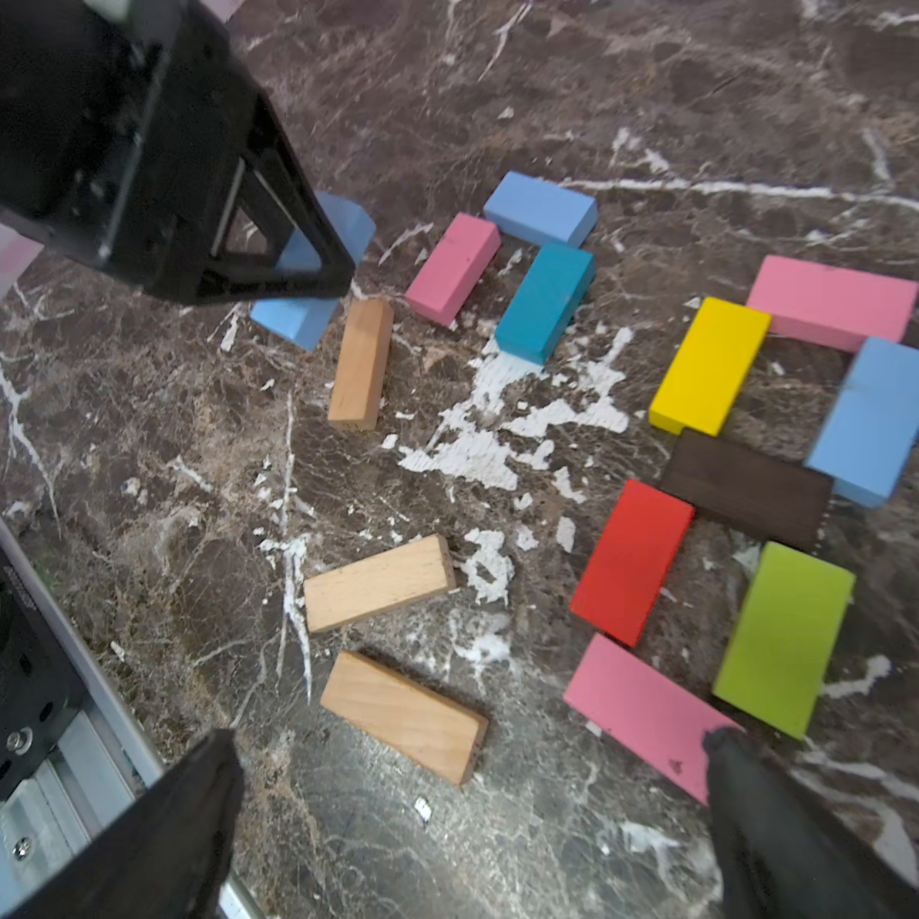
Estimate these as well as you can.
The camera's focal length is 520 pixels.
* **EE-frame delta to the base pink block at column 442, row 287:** 1.9 cm left, then 4.0 cm up, then 24.7 cm forward
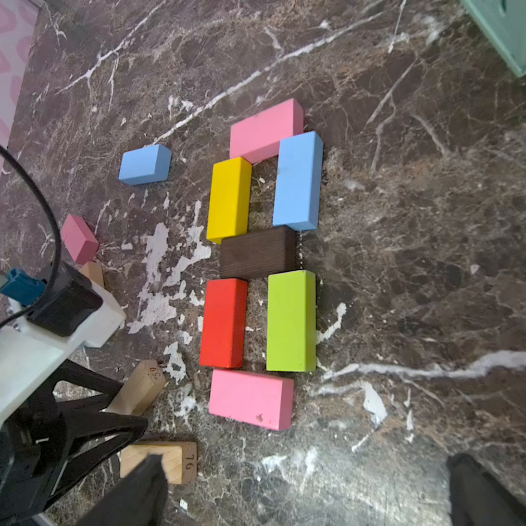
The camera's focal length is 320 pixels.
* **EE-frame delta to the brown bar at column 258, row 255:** 3.5 cm left, then 0.5 cm up, then 15.3 cm forward
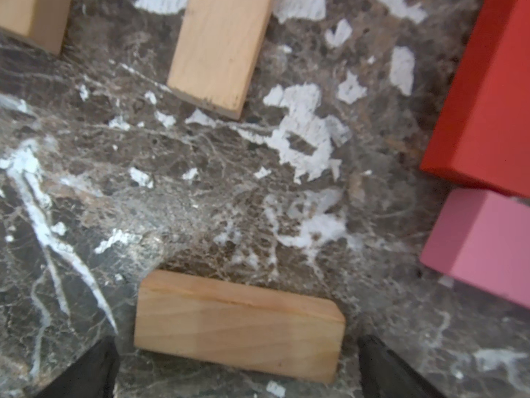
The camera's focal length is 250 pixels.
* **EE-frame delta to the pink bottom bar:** 8.7 cm right, then 4.2 cm up, then 0.6 cm forward
